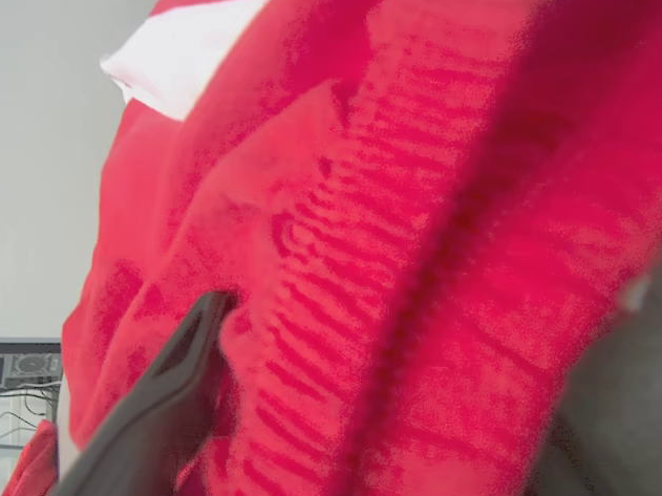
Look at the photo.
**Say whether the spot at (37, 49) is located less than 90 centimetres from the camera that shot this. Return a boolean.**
True

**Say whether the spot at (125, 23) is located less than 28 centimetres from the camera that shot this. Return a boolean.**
False

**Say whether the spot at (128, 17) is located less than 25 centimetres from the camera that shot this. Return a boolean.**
False

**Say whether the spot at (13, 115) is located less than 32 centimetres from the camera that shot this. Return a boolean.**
False

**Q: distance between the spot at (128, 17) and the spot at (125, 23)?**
Just about 0.8 centimetres.

